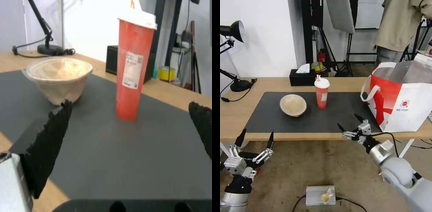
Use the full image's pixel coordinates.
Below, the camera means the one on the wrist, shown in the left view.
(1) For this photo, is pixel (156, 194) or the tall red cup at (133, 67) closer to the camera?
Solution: pixel (156, 194)
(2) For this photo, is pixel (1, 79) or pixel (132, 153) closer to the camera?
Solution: pixel (132, 153)
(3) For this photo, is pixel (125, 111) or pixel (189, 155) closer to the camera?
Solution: pixel (189, 155)
